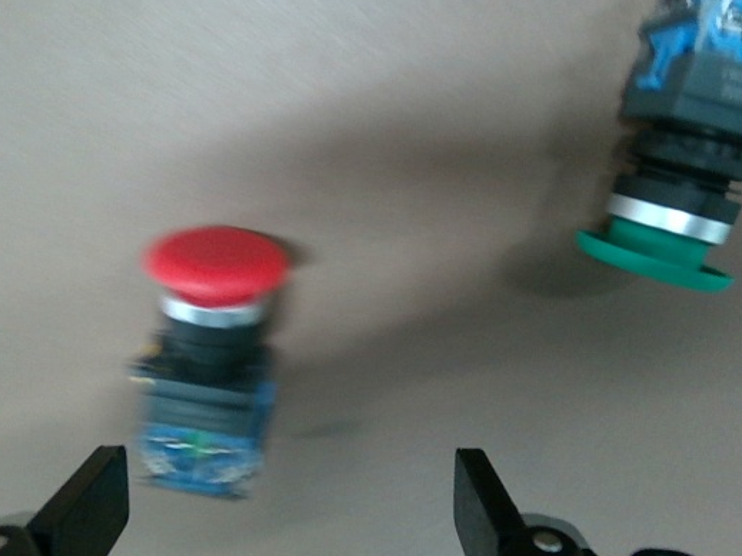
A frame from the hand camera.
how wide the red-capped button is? roughly 1.5 inches
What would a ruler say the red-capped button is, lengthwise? roughly 3.3 inches
